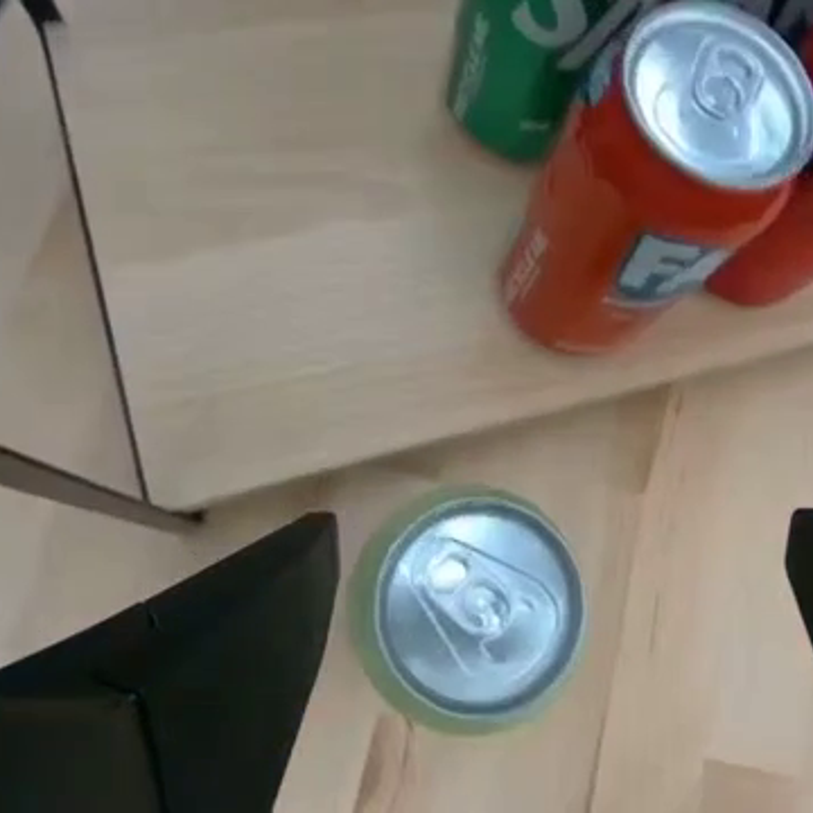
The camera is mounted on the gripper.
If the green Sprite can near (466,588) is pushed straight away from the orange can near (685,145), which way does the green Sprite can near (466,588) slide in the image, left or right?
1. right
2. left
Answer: 2
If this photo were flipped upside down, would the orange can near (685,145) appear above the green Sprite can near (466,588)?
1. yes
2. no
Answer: 2
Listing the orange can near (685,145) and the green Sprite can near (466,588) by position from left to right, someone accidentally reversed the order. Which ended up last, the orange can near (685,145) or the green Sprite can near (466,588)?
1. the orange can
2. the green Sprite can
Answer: 2
